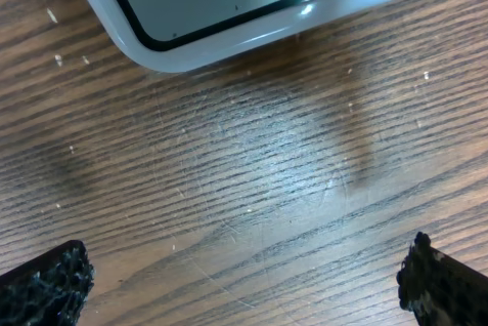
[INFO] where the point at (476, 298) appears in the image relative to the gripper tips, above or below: below
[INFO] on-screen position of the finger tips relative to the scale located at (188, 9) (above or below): below
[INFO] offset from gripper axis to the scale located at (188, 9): 0 inches left, 3 inches up
